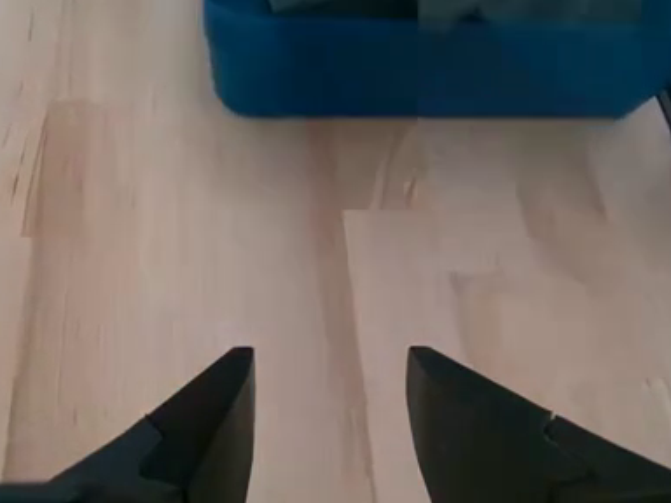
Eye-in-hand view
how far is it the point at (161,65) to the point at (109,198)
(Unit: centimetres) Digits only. 9
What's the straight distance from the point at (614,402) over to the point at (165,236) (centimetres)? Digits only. 21
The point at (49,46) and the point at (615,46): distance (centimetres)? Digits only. 28
